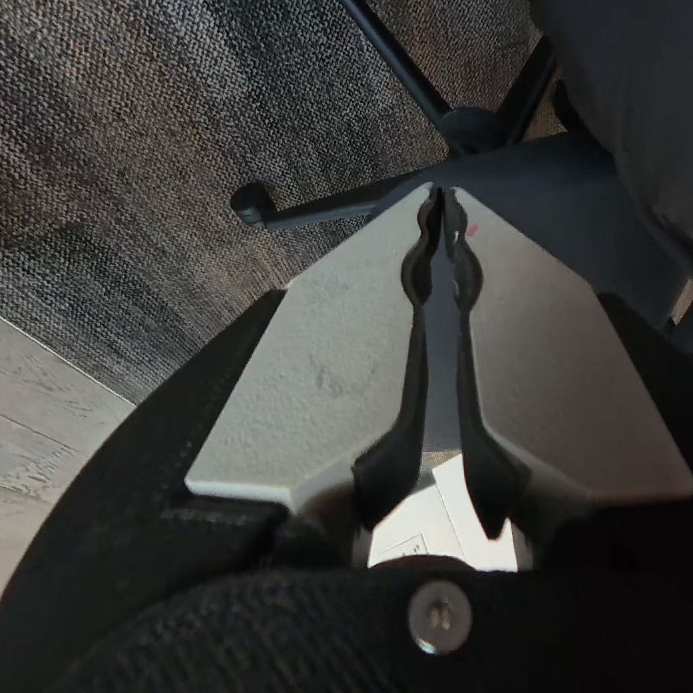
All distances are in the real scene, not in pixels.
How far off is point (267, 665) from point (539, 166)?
1.331ft

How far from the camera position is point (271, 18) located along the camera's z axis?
0.67m

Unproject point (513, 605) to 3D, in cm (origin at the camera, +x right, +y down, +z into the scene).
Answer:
(1.7, 2.3, 5.4)

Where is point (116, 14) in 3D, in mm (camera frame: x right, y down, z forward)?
(-270, -405, 635)

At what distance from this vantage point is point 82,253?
3.032 ft

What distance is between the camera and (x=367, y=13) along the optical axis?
0.59 meters

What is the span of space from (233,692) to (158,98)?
2.663 feet

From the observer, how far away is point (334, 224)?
1.01 metres

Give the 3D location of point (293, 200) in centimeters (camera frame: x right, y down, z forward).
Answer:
(-8.5, -26.9, 94.0)

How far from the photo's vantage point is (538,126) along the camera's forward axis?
937 mm

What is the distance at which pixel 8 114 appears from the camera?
0.71m

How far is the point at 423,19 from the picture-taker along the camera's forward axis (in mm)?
713

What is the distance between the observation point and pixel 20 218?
2.760 feet

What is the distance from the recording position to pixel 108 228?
0.89m
